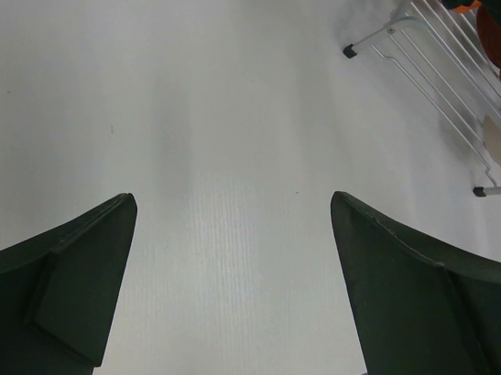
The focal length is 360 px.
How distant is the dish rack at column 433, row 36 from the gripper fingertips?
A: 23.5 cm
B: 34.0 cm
B
